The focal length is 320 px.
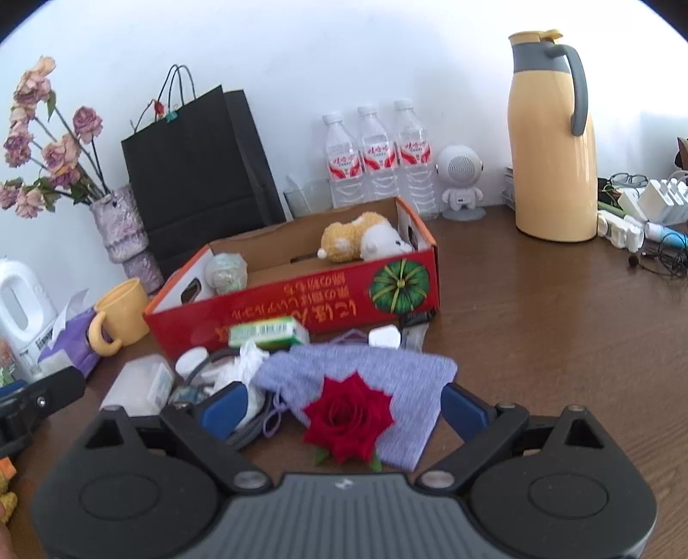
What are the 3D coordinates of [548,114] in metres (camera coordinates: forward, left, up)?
(0.299, -0.268, 0.259)

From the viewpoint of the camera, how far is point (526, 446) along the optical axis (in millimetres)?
77

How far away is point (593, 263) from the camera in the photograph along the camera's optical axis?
0.319 meters

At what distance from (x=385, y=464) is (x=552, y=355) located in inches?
6.52

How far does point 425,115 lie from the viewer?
19.61 inches

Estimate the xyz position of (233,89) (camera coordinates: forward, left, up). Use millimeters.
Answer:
(478, 214, 424)

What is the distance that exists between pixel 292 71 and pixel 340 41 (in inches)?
4.16

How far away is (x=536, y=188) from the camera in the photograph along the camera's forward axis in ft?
1.223

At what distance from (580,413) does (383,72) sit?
0.601 meters

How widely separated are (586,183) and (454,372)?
350 millimetres

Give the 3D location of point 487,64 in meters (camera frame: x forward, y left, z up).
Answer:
(0.426, -0.269, 0.466)

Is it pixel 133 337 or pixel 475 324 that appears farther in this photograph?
pixel 133 337

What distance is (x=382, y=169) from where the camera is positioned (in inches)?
20.10

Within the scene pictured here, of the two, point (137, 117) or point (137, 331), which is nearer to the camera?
point (137, 331)

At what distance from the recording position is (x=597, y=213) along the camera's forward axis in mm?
359

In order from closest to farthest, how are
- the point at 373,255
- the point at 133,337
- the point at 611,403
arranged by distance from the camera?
the point at 611,403
the point at 373,255
the point at 133,337

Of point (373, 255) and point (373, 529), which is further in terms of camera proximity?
point (373, 255)

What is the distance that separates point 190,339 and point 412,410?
259mm

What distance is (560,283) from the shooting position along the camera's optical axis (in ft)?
1.005

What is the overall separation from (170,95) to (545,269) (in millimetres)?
721

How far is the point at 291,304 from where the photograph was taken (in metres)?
0.310

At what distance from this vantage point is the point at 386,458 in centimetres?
19.3

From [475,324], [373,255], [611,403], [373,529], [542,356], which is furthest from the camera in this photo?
[373,255]
